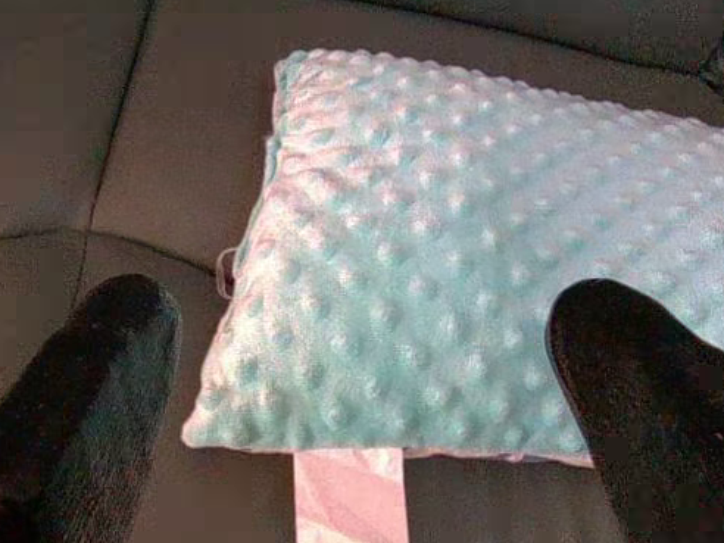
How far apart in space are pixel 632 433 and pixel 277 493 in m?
0.206

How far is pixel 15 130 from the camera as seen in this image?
0.333 m

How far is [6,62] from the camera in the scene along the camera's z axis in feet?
1.184

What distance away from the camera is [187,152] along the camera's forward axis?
0.359 meters

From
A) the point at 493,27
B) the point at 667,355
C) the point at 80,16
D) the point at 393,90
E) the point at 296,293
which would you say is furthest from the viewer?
the point at 493,27

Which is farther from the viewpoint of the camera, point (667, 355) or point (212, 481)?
point (212, 481)

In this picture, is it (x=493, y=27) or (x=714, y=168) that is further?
(x=493, y=27)

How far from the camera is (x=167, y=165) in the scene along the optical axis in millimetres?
351

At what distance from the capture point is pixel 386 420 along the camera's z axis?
0.782 feet

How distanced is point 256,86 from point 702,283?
0.964 ft

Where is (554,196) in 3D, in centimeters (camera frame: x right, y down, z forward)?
(8.9, -3.5, 28.1)

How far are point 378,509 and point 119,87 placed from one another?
30.6cm

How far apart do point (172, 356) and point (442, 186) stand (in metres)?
0.191

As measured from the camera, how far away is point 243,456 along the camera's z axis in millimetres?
263

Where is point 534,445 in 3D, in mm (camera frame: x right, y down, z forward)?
(74, 74, 258)

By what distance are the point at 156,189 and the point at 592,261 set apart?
237 mm

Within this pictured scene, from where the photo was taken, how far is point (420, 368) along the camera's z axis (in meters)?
0.237

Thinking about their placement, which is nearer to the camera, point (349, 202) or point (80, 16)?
point (349, 202)

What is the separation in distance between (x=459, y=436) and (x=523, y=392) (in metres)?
0.032

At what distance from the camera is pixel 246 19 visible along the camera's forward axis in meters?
0.445

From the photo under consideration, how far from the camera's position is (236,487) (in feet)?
0.834

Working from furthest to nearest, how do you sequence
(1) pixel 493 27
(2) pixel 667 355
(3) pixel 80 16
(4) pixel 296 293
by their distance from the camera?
1. (1) pixel 493 27
2. (3) pixel 80 16
3. (4) pixel 296 293
4. (2) pixel 667 355

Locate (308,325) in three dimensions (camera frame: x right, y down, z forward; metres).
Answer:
(-0.022, 0.022, 0.236)
